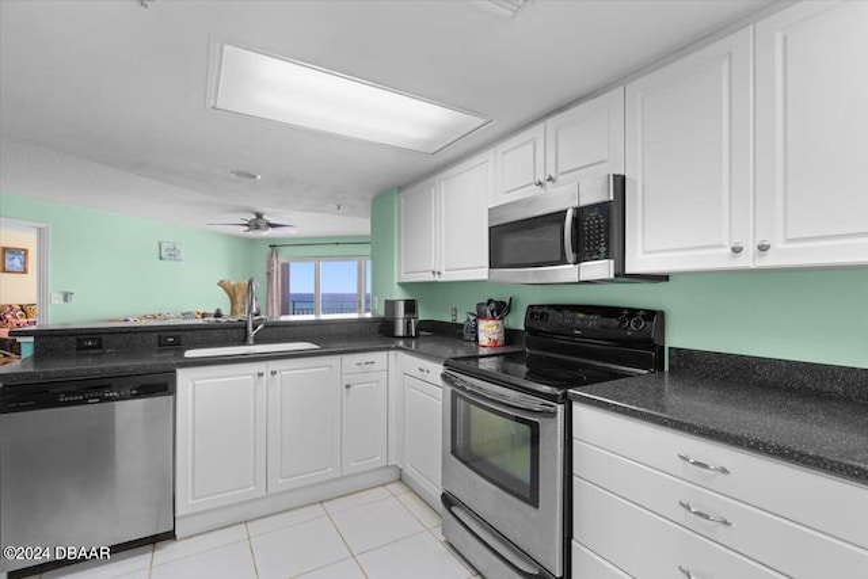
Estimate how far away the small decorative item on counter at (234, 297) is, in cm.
317.0
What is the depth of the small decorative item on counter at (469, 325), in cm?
284.7
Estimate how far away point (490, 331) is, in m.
2.535
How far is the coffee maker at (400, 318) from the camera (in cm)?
307.4
